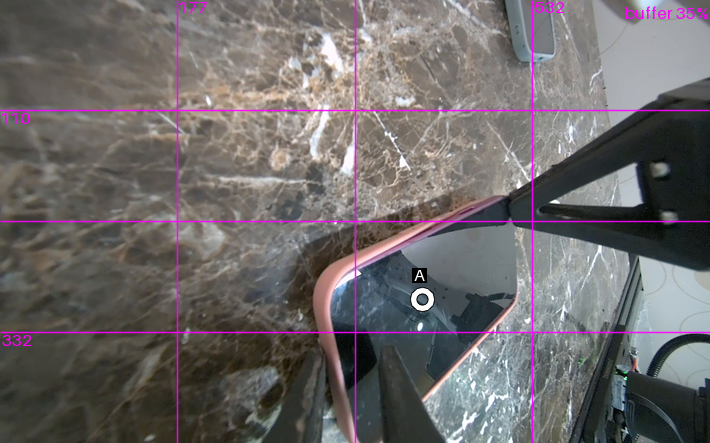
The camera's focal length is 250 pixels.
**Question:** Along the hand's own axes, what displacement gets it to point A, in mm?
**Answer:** right: 34; up: 5; forward: 27

